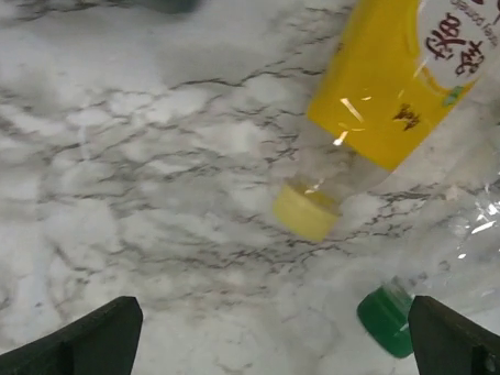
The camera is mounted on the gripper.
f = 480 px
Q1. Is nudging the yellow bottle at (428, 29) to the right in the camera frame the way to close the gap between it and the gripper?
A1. No.

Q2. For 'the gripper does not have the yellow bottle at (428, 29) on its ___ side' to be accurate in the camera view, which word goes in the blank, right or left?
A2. Left.

